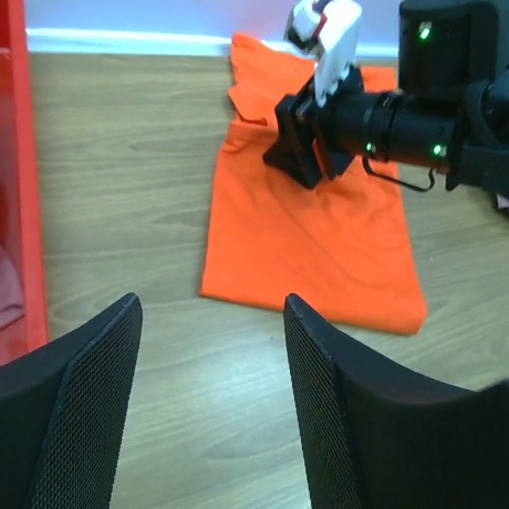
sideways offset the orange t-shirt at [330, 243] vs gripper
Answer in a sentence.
In the left-right direction, the orange t-shirt at [330, 243] is displaced from the claw by 12 centimeters to the right.
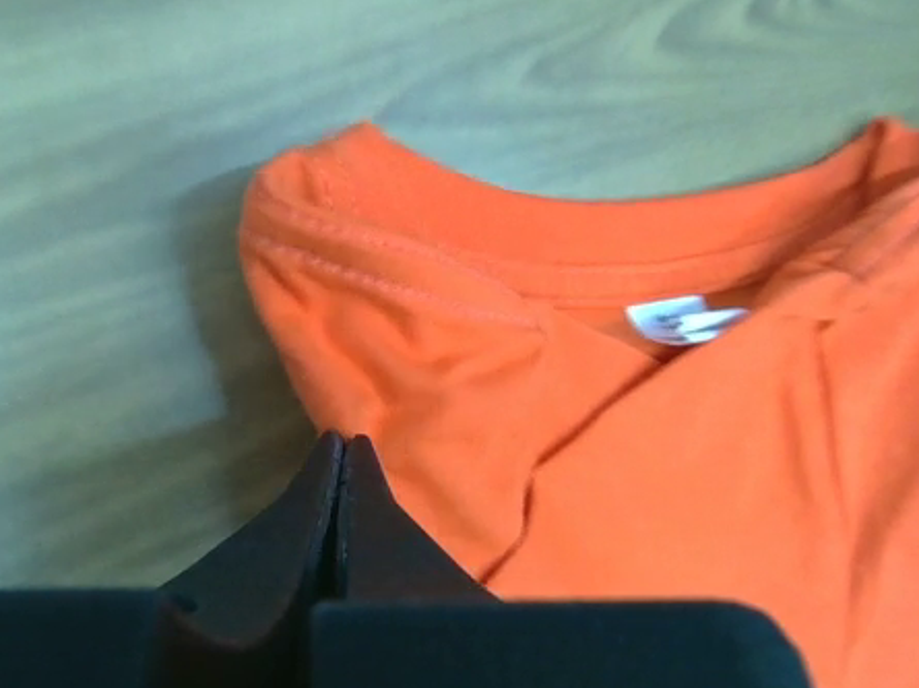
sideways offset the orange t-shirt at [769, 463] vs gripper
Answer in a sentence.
In the left-right direction, the orange t-shirt at [769, 463] is displaced from the claw by 12 centimeters to the right.
